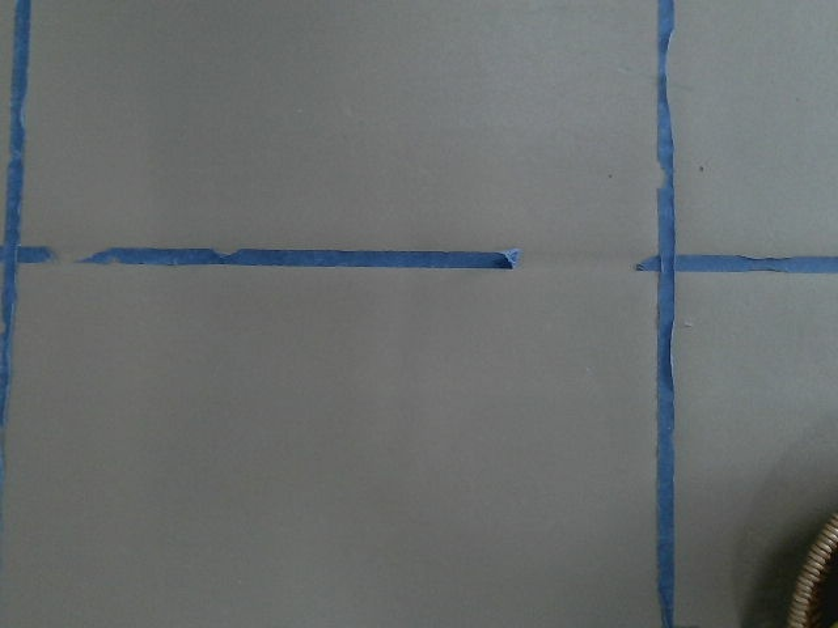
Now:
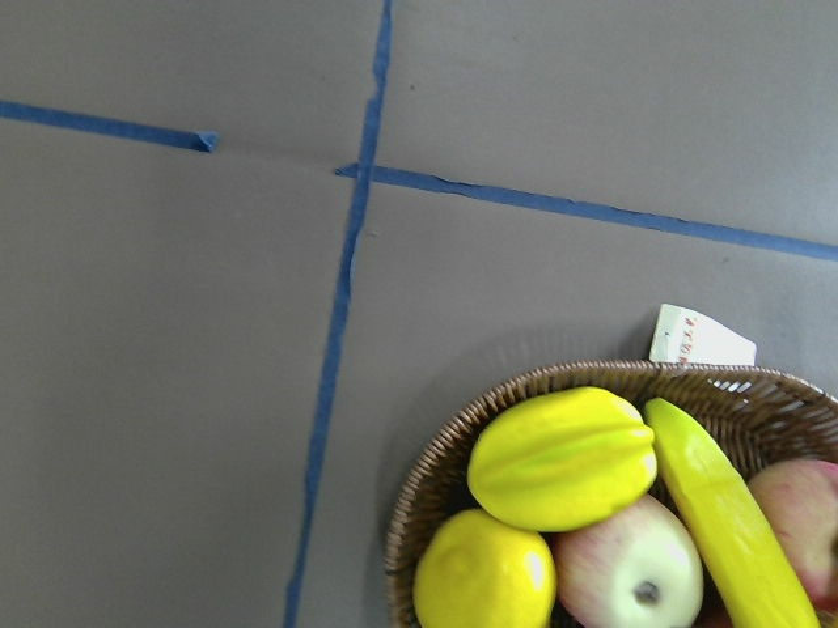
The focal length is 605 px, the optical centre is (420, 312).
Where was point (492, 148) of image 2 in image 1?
[795, 217]
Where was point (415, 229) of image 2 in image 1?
[729, 313]
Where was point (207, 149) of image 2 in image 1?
[510, 266]
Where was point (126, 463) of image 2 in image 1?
[478, 591]
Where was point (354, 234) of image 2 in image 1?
[667, 328]
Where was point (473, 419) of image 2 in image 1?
out of view
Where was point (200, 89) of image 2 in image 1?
[495, 208]
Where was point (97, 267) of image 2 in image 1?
[423, 398]
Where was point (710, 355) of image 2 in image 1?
out of view
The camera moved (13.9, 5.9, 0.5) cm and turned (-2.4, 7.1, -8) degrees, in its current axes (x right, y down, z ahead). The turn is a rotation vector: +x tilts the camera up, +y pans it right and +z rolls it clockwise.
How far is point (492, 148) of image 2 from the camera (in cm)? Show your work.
Match in image 1: (795, 217)
Lens distortion: small
Corrected for the turn = (795, 217) rotated by (2.4, -7.1, 8) degrees = (710, 243)
Shift in x = 710 - 492 = 218 px
Pixels from centre = 710 - 420 = 290 px
Depth = (focal length · move right - pixels from centre · move ahead) / shift = (605 · 13.9 - 290 · 0.5) / 218 = (8409.5 - 145) / 218 = 8264.5 / 218 = 37.9 cm
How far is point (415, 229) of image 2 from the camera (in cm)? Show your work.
Match in image 1: (729, 313)
Lens distortion: small
Corrected for the turn = (729, 313) rotated by (2.4, -7.1, 8) degrees = (639, 324)
Shift in x = 639 - 415 = 224 px
Pixels from centre = 639 - 420 = 219 px
Depth = (focal length · move right - pixels from centre · move ahead) / shift = (605 · 13.9 - 219 · 0.5) / 224 = (8409.5 - 109.5) / 224 = 8300 / 224 = 37.1 cm
